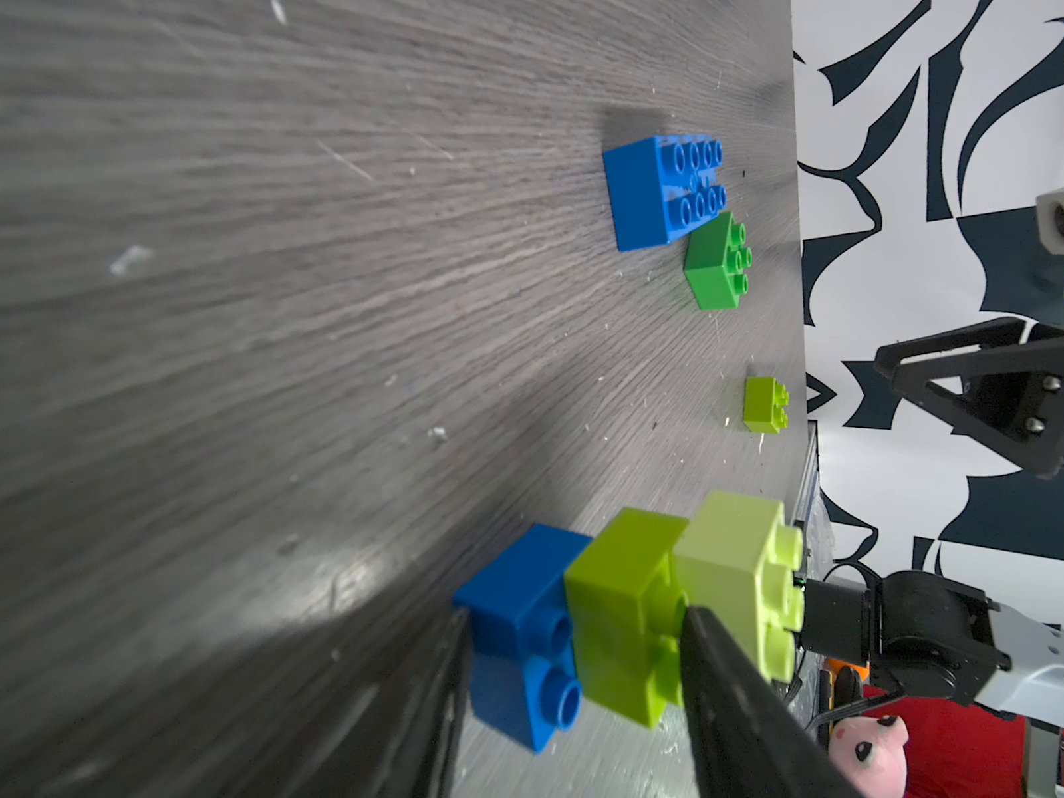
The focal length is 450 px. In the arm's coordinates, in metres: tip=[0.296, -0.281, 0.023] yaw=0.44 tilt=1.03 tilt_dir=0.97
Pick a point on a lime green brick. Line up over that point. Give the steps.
Lime green brick: pixel (619, 622)
Spot straight below the gripper: (562, 636)
Gap right in the picture ≈ -0.005 m (as if seen from straight overhead; perspective puts the point's pixel right of the landing spot)
Gap up in the picture ≈ 0.009 m
Picture right, in the arm's axes = (cos(yaw), sin(yaw)) = (cos(0.44), sin(0.44)) = (0.905, 0.426)
Picture up, in the arm's axes = (-sin(yaw), cos(yaw)) = (-0.426, 0.905)
Move = gap right × picture right + gap up × picture up = -0.005 × (0.905, 0.426) + 0.009 × (-0.426, 0.905) = (-0.008, 0.006) m
Goal = tip + move = (0.296, -0.281) + (-0.008, 0.006) = (0.288, -0.275) m
Distance to move = √((-0.008)² + 0.006²) = 0.010 m
Lined up before the move (within 0.02 m)? 0.010 < 0.02, so yes
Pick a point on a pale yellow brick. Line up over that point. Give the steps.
Pale yellow brick: pixel (728, 552)
Spot straight below the gripper: (562, 636)
Gap right in the picture ≈ 0.013 m
Gap up in the picture ≈ 0.020 m
Picture right, in the arm's axes = (cos(yaw), sin(yaw)) = (cos(0.44), sin(0.44)) = (0.905, 0.426)
Picture up, in the arm's axes = (-sin(yaw), cos(yaw)) = (-0.426, 0.905)
Move = gap right × picture right + gap up × picture up = 0.013 × (0.905, 0.426) + 0.020 × (-0.426, 0.905) = (0.003, 0.024) m
Goal = tip + move = (0.296, -0.281) + (0.003, 0.024) = (0.299, -0.257) m
Distance to move = √(0.003² + 0.024²) = 0.024 m
Lined up before the move (within 0.02 m)? 0.024 ≥ 0.02, so no
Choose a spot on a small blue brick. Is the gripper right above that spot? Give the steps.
Small blue brick: pixel (521, 622)
Spot straight below the gripper: (562, 636)
Gap right in the picture ≈ -0.018 m
Gap up in the picture ≈ 0.011 m
Picture right, in the arm's axes = (cos(yaw), sin(yaw)) = (cos(0.44), sin(0.44)) = (0.905, 0.426)
Picture up, in the arm's axes = (-sin(yaw), cos(yaw)) = (-0.426, 0.905)
Move = gap right × picture right + gap up × picture up = -0.018 × (0.905, 0.426) + 0.011 × (-0.426, 0.905) = (-0.021, 0.002) m
Goal = tip + move = (0.296, -0.281) + (-0.021, 0.002) = (0.275, -0.279) m
Distance to move = √((-0.021)² + 0.002²) = 0.021 m
Lined up (within 0.02 m)? 0.021 ≥ 0.02, so no
